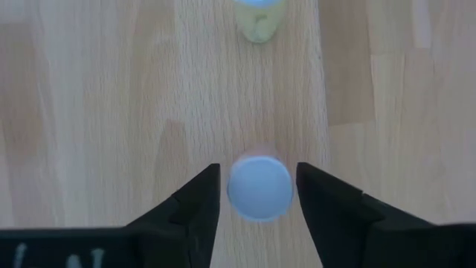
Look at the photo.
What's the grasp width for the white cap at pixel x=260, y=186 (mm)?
25 mm
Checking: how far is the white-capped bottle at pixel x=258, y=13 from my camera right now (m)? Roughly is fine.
0.11 m
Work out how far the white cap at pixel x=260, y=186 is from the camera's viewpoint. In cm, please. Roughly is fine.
10 cm
